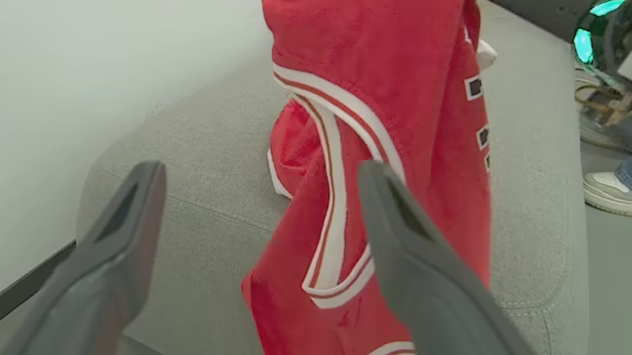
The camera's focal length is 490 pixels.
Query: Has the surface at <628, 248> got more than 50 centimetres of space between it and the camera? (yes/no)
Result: yes
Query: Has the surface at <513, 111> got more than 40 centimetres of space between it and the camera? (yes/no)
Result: yes
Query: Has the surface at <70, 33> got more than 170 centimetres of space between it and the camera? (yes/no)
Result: no
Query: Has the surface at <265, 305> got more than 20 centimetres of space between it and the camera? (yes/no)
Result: yes
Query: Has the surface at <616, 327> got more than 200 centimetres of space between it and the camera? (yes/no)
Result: no
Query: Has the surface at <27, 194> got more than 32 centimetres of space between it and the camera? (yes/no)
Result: yes
